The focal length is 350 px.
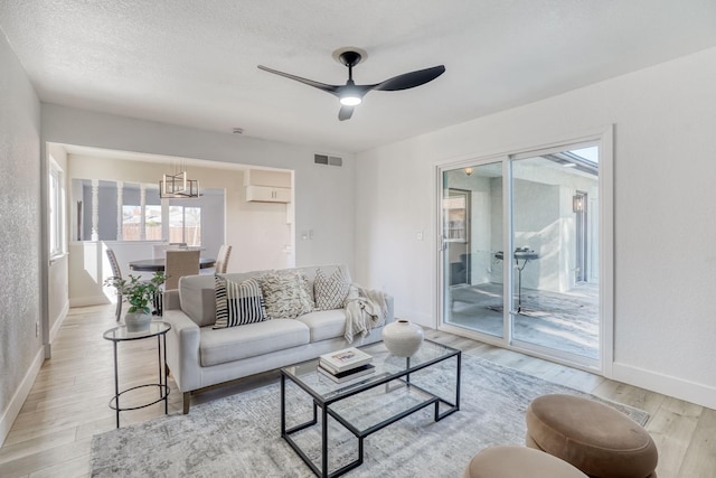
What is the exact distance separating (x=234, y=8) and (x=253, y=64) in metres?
0.66

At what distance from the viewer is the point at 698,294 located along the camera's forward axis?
8.41 ft

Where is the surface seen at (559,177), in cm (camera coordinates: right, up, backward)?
(203, 62, -347)

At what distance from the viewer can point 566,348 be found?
134 inches

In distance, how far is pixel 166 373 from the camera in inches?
109

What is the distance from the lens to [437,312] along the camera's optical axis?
4.49 m

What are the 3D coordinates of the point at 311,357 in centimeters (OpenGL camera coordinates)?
(-41, -104, -302)

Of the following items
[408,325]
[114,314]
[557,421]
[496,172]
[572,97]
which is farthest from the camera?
[114,314]

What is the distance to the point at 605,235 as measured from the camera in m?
3.01

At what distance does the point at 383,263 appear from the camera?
5277 millimetres

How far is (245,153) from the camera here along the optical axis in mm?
4711

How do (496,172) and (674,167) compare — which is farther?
(496,172)

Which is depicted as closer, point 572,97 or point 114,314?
point 572,97

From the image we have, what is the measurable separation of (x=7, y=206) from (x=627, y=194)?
4.64m

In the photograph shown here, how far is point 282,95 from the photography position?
328cm

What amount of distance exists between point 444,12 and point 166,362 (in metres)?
3.20

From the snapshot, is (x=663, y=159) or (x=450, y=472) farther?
(x=663, y=159)

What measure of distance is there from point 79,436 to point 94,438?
119 millimetres

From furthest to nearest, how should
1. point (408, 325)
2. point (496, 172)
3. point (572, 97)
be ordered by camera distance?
point (496, 172)
point (572, 97)
point (408, 325)

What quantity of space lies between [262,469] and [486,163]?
11.9 ft

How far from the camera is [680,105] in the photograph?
2.62 m

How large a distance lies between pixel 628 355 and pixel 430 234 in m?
2.36

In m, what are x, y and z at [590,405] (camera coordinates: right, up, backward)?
(1.12, -0.80, -1.67)
